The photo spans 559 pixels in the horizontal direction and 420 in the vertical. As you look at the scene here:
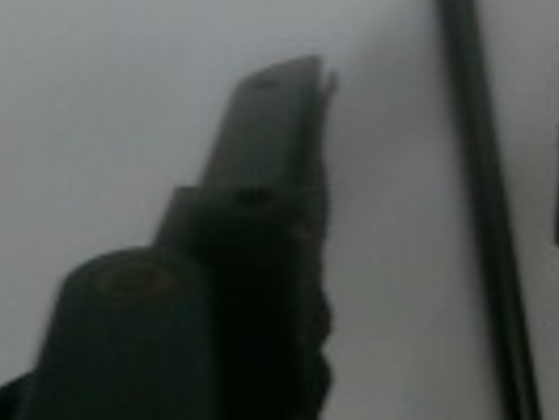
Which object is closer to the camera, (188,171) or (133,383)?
(133,383)

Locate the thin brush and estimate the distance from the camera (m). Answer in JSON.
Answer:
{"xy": [472, 116], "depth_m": 0.135}

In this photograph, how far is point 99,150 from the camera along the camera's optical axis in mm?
136

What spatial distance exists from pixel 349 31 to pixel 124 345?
78mm

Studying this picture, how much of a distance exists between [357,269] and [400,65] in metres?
0.032

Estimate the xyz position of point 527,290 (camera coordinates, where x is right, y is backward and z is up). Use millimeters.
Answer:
(39, -144, -12)

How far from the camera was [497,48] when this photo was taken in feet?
0.439

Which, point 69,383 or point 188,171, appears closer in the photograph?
point 69,383

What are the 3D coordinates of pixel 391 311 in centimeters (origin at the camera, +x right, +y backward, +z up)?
(1.8, -14.4, -1.5)

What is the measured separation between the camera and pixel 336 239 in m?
0.141

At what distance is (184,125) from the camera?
135mm

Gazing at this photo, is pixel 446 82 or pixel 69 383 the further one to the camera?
pixel 446 82

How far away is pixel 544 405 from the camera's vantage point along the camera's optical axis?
15.0 cm

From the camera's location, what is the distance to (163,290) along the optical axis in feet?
0.232

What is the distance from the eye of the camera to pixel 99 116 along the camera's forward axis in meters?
0.134

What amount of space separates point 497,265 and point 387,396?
0.089 ft

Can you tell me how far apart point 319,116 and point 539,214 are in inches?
2.20

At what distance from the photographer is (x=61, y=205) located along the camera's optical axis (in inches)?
5.42
